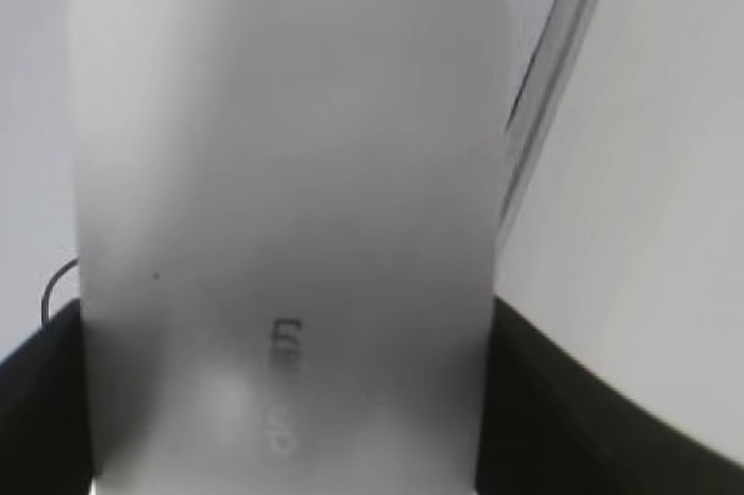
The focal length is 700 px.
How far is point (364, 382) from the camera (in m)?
0.102
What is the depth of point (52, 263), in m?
0.306
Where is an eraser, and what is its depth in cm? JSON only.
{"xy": [288, 252], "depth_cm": 9.8}
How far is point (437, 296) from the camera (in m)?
0.100
